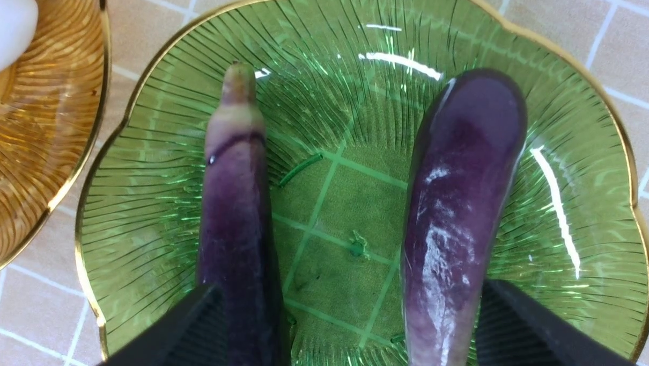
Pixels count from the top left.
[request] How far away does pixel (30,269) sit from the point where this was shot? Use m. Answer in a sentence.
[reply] Pixel (30,269) lies at roughly 0.247 meters from the camera.
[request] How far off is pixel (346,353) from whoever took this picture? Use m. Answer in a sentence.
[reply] The distance between the camera and pixel (346,353) comes out to 0.257 meters.
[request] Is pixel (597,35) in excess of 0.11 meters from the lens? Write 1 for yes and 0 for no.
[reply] 1
